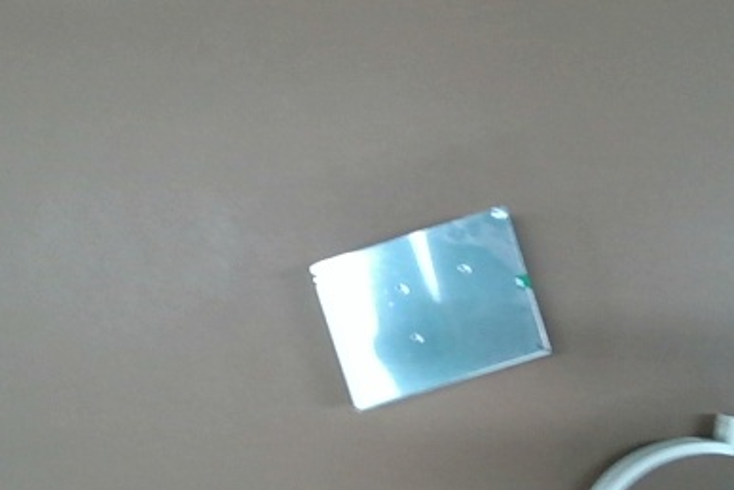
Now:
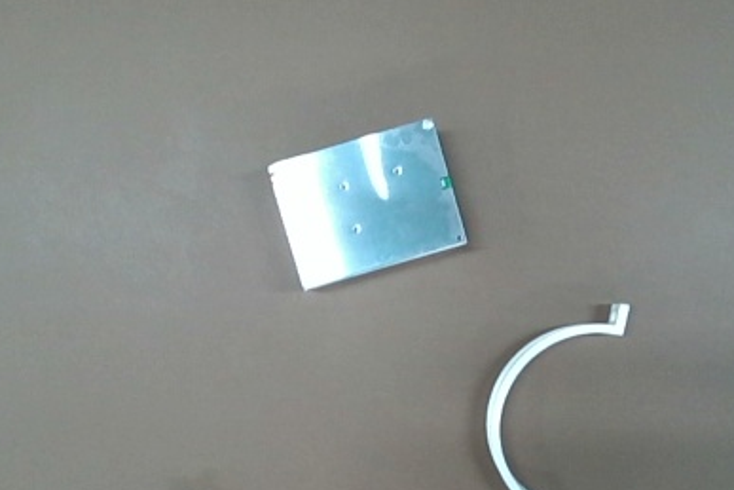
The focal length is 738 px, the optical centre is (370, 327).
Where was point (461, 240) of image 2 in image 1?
[542, 348]
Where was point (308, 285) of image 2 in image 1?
[363, 405]
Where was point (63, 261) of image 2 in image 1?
[77, 373]
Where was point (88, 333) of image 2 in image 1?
[106, 456]
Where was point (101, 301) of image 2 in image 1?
[121, 419]
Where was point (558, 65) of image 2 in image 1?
[650, 136]
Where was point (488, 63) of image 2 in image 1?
[567, 136]
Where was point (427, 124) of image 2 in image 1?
[498, 213]
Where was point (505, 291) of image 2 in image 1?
[592, 402]
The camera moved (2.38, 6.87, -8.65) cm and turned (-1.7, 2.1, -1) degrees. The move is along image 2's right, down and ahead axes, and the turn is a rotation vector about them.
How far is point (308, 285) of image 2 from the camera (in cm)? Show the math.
Same point in image 1: (363, 405)
Lens distortion: small
With the camera's turn undone = (363, 405) rotated by (1.7, -2.1, 1) degrees = (335, 383)
Parallax in y = 383 − 285 = 98 px
Pixels from centre = 383 − 327 = 56 px
Depth = (focal length × move down − pixels from centre × move ahead) / parallax = (738 × 6.87 − 56 × (-8.65)) / 98 = (5070.06 − (-484.4)) / 98 = 5554.46 / 98 = 56.7 cm
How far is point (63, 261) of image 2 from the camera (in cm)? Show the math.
Same point in image 1: (77, 373)
Lens distortion: small
With the camera's turn undone = (77, 373) rotated by (1.7, -2.1, 1) degrees = (45, 346)
Parallax in y = 346 − 261 = 85 px
Pixels from centre = 346 − 327 = 19 px
Depth = (focal length × move down − pixels from centre × move ahead) / parallax = (738 × 6.87 − 19 × (-8.65)) / 85 = (5070.06 − (-164.35)) / 85 = 5234.41 / 85 = 61.6 cm
